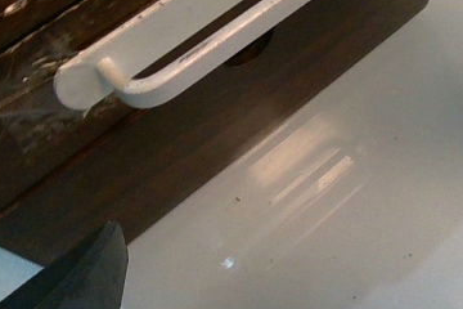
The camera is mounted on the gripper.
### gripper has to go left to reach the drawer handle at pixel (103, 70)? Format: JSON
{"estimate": true}

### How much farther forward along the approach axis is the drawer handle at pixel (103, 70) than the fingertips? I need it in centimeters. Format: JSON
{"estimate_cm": 12.1}

